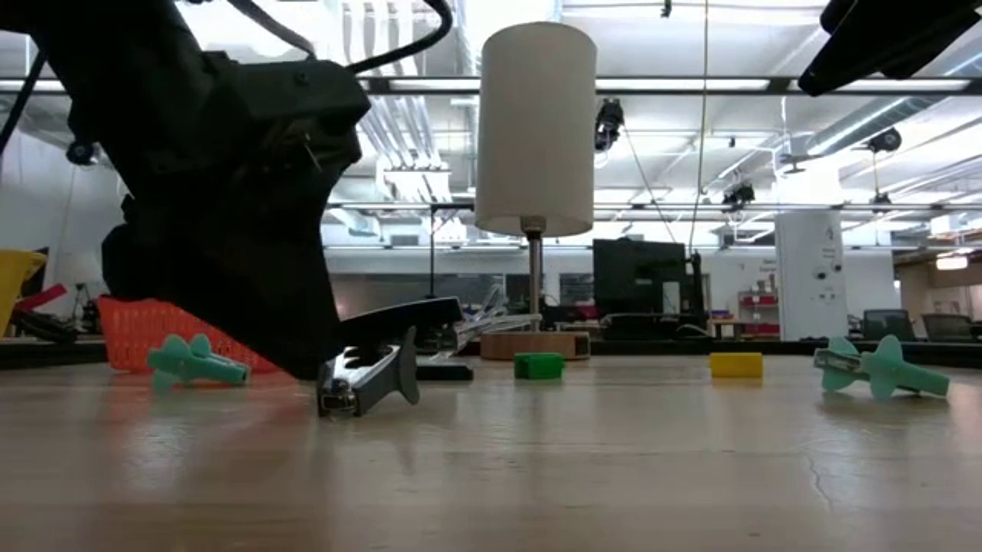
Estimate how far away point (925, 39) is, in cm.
22.1
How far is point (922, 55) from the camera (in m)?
0.26
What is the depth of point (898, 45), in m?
0.21
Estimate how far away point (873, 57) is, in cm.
21.0
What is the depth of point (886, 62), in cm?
22.4
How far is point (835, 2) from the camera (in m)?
0.28
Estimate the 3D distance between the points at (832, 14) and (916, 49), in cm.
7.9
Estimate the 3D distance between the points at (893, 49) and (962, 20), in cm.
3.0
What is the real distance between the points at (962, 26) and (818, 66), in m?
0.07
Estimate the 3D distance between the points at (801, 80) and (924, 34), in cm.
5.3
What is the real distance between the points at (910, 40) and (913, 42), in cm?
0.1
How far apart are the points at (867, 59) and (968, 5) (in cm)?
3.5
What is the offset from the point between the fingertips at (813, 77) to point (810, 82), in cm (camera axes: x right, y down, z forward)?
0.2, 0.0, 0.5
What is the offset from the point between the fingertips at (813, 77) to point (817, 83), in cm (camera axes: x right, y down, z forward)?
0.4, 0.1, 0.5
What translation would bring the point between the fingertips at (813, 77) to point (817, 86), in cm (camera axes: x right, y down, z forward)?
0.4, 0.2, 0.4
